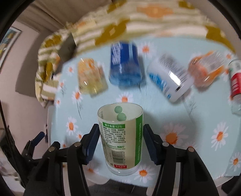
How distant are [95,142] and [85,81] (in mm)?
144

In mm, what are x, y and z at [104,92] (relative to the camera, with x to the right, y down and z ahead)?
(-41, -27, 233)

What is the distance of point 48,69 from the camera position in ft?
2.468

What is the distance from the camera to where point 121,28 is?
460mm

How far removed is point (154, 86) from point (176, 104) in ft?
0.195

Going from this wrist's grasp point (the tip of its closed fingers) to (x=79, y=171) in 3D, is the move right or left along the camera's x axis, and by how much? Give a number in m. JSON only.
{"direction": "left", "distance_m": 0.029}

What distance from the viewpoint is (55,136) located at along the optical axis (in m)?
0.285

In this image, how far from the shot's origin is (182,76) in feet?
0.371

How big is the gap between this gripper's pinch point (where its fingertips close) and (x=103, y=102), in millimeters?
116

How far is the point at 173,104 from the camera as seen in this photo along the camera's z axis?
6.54 inches

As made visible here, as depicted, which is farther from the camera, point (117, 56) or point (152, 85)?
point (152, 85)

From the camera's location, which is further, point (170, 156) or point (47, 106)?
point (47, 106)

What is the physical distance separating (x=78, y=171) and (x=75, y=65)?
14.00 inches

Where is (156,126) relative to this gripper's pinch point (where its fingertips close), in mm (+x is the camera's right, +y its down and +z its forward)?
(72, 11, 44)

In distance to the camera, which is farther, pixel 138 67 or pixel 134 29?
pixel 134 29

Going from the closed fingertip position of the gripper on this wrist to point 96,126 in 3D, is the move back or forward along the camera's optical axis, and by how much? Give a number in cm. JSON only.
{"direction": "back", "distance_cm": 2.5}

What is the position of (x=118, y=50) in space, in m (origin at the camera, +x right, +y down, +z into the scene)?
(-0.004, -0.102, 0.162)

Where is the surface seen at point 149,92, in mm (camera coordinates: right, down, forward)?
(60, -22, 189)

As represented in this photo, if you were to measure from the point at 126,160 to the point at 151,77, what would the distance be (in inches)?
5.54

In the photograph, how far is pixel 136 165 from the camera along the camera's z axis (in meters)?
0.105

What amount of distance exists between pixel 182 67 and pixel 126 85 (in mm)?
124

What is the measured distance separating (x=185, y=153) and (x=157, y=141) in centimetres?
3.2

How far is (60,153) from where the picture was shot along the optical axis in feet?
0.208

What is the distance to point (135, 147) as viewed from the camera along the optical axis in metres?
0.097

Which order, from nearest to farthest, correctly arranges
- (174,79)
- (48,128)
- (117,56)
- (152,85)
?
(174,79)
(117,56)
(152,85)
(48,128)

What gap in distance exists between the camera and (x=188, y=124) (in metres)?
0.146

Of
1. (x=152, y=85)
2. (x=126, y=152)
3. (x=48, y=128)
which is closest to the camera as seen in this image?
(x=126, y=152)
